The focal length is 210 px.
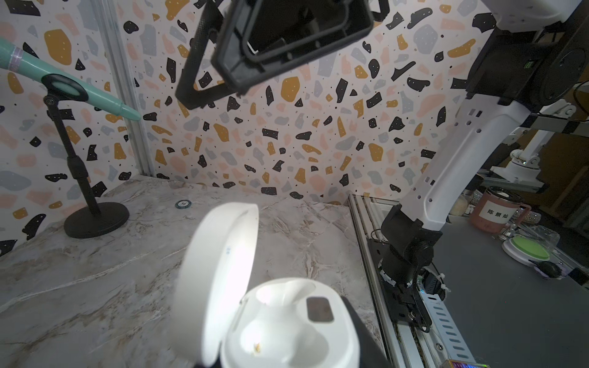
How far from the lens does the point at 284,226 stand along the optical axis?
1.805 ft

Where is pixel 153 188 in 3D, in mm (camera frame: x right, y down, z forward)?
(-421, -16, 632)

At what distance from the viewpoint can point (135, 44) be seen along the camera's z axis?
574mm

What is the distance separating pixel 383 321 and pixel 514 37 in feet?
1.418

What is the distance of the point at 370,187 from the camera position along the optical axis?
717 millimetres

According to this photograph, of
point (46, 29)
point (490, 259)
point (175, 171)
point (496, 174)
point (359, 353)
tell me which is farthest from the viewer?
point (496, 174)

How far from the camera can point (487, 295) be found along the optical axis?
1.419 feet

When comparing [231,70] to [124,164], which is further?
[124,164]

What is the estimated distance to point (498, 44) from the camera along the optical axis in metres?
0.275

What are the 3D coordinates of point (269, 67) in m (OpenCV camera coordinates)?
(-0.010, -0.056, 0.096)

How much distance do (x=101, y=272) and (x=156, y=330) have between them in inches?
6.79

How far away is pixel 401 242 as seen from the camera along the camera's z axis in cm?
36.5

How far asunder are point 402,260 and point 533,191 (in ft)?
3.404

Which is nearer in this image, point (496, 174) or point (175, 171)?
point (175, 171)

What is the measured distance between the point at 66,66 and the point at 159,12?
0.823ft

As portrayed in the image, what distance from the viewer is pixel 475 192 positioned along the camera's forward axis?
76.6cm

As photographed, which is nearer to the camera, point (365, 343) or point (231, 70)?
point (365, 343)

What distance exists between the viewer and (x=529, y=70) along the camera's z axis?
24.5 centimetres

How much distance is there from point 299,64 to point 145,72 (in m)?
0.719

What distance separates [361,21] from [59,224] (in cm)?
69.4

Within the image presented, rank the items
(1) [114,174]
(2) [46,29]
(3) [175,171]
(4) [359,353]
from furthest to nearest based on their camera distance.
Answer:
1. (3) [175,171]
2. (1) [114,174]
3. (2) [46,29]
4. (4) [359,353]

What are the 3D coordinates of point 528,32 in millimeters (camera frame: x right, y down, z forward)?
(288, -184, 250)

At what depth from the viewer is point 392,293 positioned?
1.323ft
